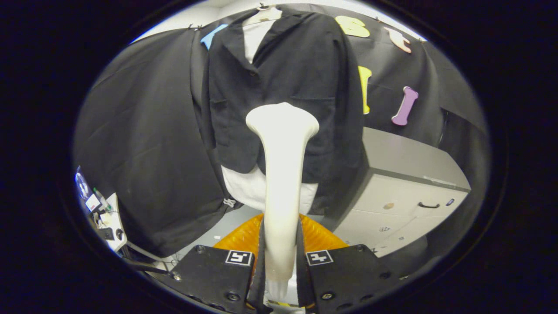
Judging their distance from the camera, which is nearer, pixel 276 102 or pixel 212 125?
pixel 276 102

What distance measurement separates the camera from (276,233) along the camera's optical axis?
10.5 cm

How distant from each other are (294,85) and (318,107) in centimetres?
7.7

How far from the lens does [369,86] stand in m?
0.54

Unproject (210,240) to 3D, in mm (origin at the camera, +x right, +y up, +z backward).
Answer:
(-686, -885, -964)

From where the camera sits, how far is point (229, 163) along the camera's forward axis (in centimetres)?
42.2

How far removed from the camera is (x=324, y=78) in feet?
0.80

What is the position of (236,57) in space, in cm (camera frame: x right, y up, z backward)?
(-11.7, 29.3, -24.7)

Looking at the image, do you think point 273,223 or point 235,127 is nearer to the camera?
point 273,223

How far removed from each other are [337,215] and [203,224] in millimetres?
1329

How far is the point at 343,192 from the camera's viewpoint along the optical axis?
44.2cm

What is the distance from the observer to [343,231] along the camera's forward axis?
40.9 centimetres

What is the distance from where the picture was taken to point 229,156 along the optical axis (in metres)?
0.41

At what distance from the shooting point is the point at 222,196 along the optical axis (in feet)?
4.49

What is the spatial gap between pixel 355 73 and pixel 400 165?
0.27 m

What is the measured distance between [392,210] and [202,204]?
144.1cm

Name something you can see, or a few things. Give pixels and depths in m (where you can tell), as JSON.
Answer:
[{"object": "white shirt", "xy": [256, 32]}, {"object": "white garment steamer", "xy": [283, 175], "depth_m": 0.133}, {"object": "black jacket", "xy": [287, 87], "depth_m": 0.273}, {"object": "grey cabinet", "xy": [405, 183]}]

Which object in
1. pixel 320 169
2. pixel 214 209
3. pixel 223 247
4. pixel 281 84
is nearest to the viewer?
pixel 223 247
